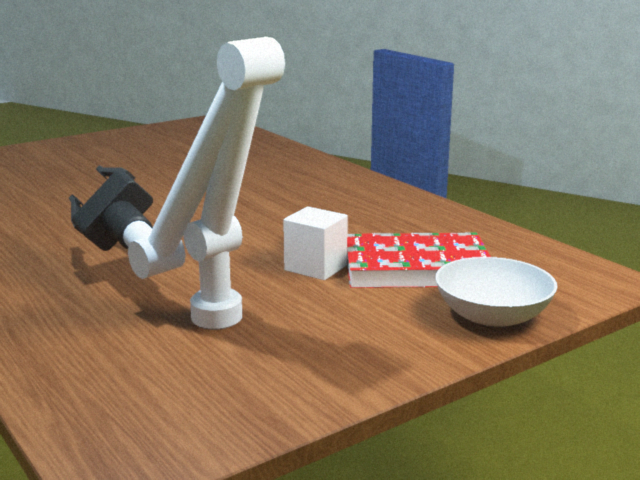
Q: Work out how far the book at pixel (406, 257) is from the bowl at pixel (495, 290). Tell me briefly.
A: 0.15 meters or so.
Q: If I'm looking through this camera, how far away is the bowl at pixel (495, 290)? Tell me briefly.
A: 1.23 meters from the camera.
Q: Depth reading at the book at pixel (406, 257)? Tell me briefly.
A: The depth is 1.31 meters.
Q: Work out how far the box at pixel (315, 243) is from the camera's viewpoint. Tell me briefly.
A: Close to 1.28 meters.
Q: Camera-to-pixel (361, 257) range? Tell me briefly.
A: That's 1.31 meters.
